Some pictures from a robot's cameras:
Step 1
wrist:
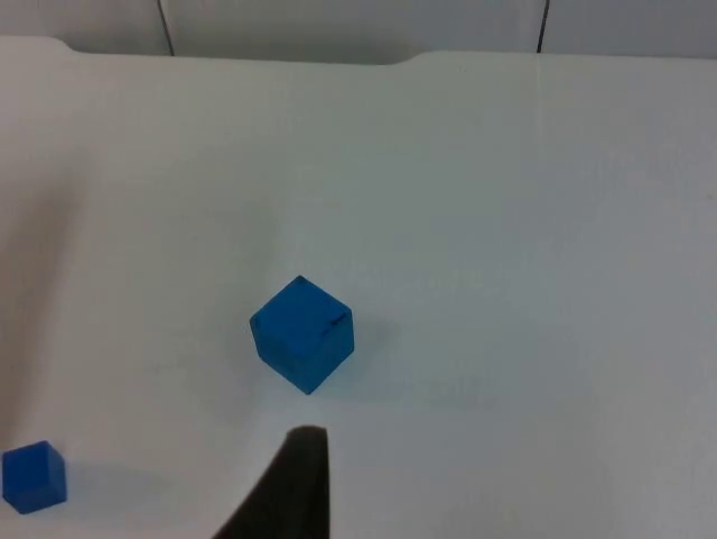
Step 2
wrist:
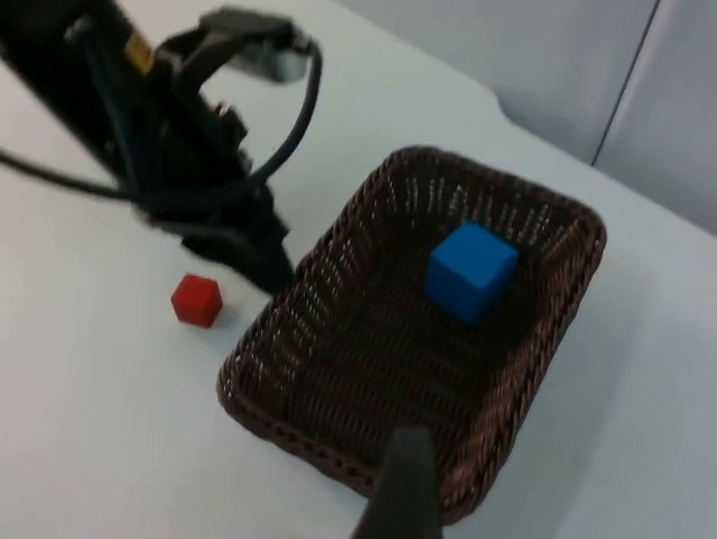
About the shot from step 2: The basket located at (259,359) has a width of 19.4 cm.
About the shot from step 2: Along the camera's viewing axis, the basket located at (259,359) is 48.1 cm out.
